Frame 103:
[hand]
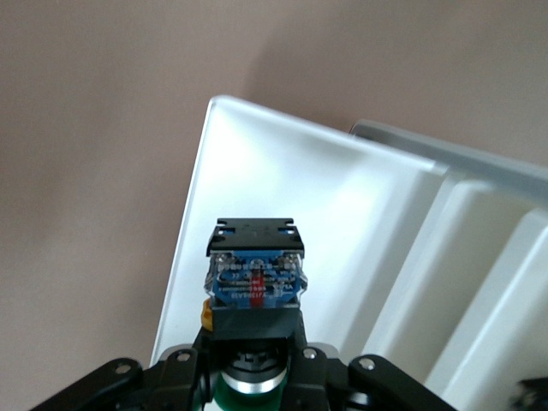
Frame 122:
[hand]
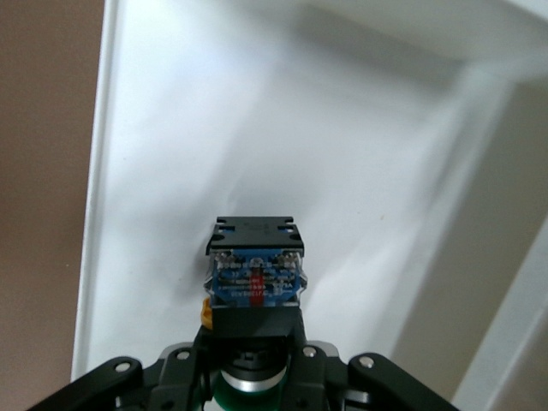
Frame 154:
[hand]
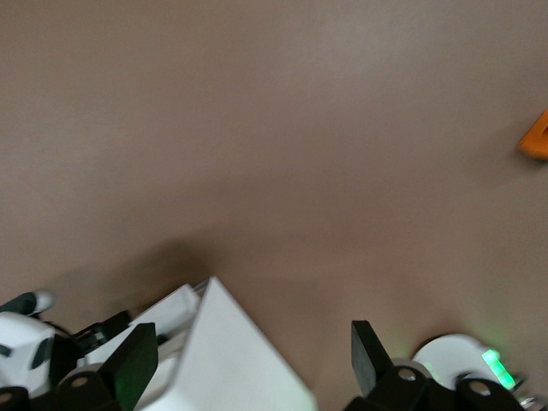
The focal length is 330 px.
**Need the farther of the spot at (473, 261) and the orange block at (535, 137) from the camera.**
the spot at (473, 261)

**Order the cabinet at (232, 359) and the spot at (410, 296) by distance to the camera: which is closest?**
the cabinet at (232, 359)

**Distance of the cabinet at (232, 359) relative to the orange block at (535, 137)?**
around 60.4 cm

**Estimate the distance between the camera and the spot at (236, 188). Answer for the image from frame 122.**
around 16.9 cm

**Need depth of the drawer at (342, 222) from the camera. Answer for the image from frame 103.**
around 29.4 cm

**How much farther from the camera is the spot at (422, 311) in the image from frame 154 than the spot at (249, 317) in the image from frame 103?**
53.5 cm

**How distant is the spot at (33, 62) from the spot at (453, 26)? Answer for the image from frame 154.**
around 66.9 cm

